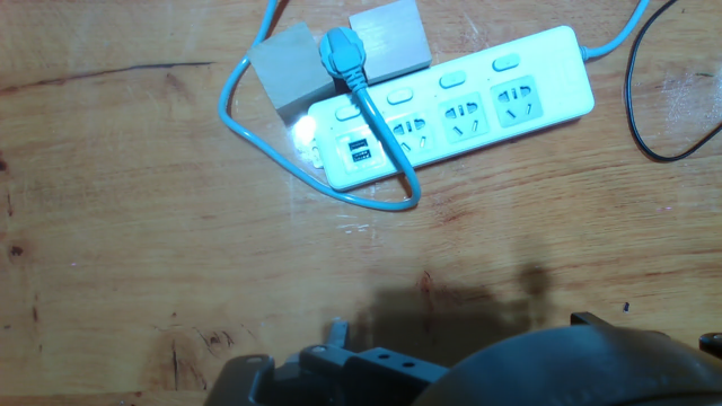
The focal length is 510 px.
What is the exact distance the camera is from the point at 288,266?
0.427 meters

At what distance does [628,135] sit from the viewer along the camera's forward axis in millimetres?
423

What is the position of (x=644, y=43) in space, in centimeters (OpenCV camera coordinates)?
(22.7, -13.3, 42.1)

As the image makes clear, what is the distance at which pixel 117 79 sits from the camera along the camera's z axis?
1.390 feet

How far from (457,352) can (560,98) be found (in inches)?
8.65

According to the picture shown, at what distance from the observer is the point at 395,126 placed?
0.395 m

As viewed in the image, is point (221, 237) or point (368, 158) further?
point (221, 237)

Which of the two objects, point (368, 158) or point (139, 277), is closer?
point (368, 158)

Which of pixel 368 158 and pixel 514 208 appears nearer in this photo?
pixel 368 158

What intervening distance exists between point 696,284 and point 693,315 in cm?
2.5

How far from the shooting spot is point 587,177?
42.4 cm

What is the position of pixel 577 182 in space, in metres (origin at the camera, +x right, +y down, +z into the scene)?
(0.173, -0.019, 0.424)

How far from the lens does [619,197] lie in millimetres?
424

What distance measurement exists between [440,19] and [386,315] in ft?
0.818

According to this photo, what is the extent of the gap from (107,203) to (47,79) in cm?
11.4

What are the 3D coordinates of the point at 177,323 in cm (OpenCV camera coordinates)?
(-16.0, 9.9, 42.9)

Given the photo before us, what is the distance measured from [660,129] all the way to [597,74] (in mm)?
69

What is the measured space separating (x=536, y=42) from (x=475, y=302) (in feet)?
0.696

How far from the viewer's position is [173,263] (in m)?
0.428

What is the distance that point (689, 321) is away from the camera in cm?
42.5

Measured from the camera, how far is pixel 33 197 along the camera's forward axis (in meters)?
0.427
